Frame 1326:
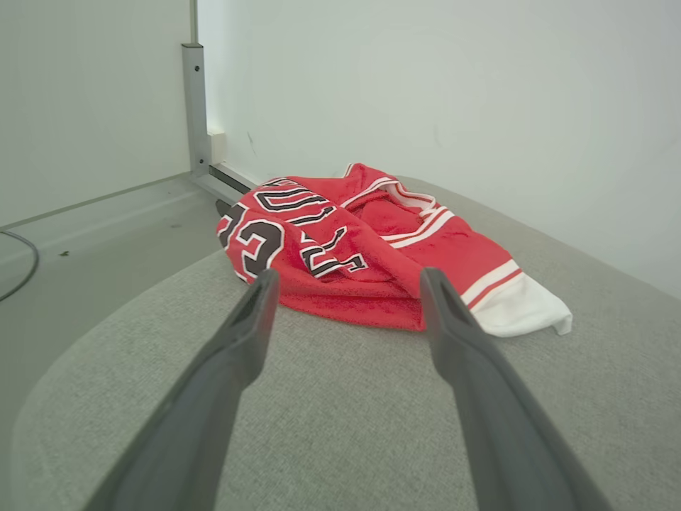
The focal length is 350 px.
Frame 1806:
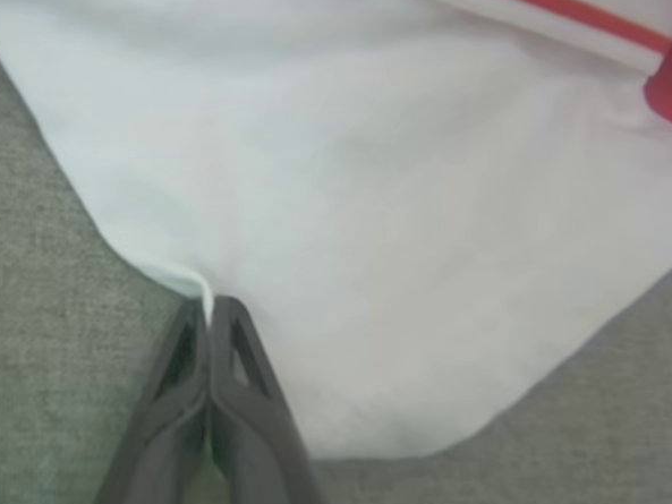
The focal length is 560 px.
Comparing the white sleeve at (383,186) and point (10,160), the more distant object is the white sleeve at (383,186).
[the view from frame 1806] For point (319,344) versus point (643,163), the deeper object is point (643,163).
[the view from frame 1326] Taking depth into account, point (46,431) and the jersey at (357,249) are 0.23 m apart.
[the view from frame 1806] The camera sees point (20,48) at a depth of 0.09 m.
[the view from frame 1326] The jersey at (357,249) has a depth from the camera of 0.28 m.
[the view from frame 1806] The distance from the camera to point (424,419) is 0.11 m.
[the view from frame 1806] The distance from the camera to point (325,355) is 0.10 m.
